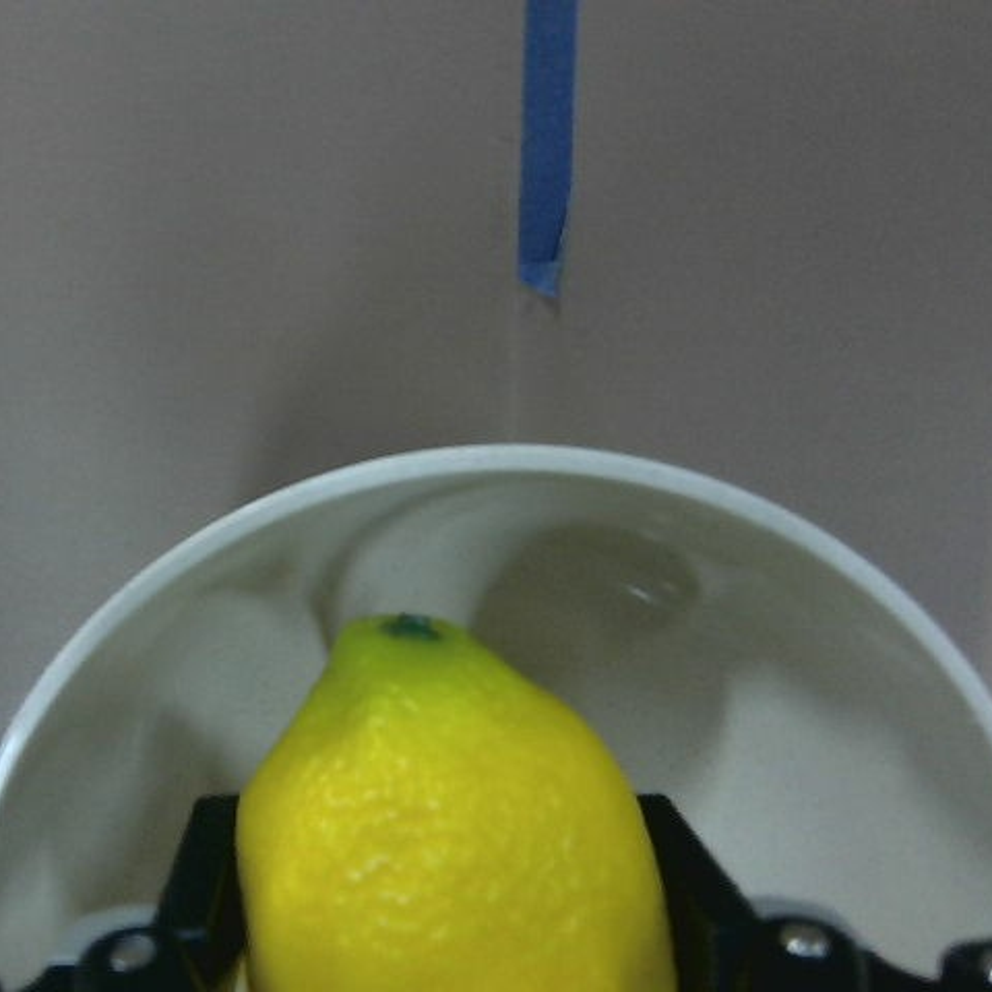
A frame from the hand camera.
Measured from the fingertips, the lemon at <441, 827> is 40 mm away.
